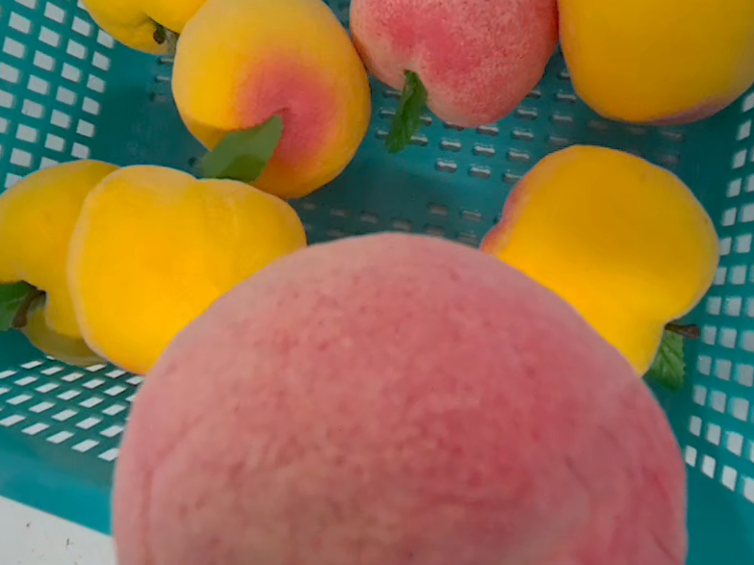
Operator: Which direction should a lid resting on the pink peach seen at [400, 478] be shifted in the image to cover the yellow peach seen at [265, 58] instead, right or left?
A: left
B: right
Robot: A
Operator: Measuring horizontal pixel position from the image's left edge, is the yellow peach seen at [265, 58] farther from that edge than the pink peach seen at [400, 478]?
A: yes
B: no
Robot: B
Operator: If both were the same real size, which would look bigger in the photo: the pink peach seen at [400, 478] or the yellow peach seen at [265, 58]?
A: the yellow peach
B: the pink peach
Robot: B
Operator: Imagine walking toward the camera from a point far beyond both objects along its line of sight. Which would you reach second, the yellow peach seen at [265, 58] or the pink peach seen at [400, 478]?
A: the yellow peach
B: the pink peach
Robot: B
